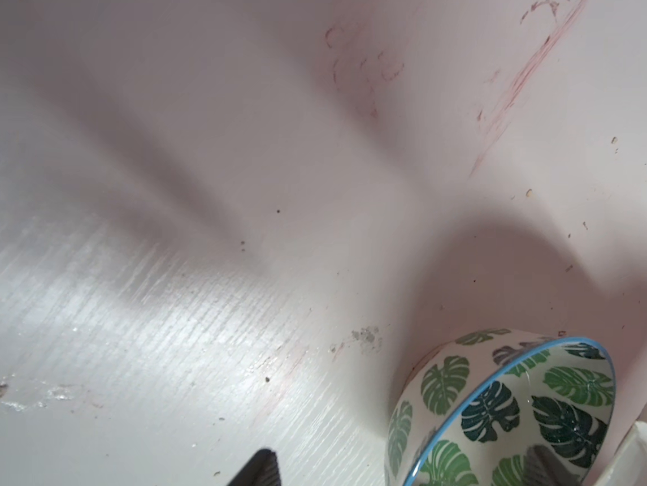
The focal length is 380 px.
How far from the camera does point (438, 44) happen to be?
134 mm

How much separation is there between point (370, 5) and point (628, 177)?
0.177 meters

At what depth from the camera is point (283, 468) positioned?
0.173 meters

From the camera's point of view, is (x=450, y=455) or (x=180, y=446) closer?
(x=180, y=446)

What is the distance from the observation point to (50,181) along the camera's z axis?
0.381 feet

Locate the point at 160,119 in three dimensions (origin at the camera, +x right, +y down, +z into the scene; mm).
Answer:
(-43, -32, 118)

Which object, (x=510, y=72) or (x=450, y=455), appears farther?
(x=450, y=455)

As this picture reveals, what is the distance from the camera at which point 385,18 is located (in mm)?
126

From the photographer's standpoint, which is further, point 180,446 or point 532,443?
point 532,443

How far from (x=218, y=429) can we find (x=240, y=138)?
0.338ft

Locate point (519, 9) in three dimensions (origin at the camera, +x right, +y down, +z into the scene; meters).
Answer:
(0.077, -0.086, 0.138)

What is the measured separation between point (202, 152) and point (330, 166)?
4.0 centimetres

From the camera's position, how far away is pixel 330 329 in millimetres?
158

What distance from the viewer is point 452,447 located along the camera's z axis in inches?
7.57

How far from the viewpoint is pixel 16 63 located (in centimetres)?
10.7

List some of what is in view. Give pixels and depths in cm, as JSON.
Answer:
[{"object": "monstera bowl", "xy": [499, 411], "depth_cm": 19.4}]

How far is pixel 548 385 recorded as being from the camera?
175mm
